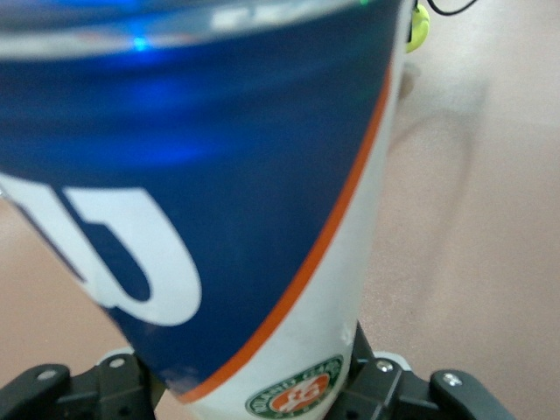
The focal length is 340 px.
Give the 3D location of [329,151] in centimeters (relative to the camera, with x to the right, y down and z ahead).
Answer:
(0.9, -1.2, 6.7)

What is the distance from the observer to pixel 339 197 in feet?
0.25

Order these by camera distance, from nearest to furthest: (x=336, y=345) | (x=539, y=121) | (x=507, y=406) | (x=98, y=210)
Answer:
1. (x=98, y=210)
2. (x=336, y=345)
3. (x=507, y=406)
4. (x=539, y=121)

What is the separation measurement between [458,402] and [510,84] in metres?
0.49

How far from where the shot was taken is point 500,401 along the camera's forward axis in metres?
0.18

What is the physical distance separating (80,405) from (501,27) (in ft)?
2.61

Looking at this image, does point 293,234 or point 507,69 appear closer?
point 293,234

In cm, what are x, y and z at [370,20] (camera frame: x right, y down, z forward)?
(1.7, -3.7, 6.4)

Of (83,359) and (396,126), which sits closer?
(83,359)

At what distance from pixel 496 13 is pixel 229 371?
863 mm

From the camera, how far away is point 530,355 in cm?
19.9

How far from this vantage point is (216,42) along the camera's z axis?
5.2 centimetres

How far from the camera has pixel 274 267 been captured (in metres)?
0.07

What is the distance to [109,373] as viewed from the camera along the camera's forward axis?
106mm

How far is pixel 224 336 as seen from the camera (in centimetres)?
7.8

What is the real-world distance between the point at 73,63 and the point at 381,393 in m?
0.11

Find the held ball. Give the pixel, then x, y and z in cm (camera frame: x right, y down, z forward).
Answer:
(419,26), at (20.1, -27.5, 49.4)

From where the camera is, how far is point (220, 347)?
79mm
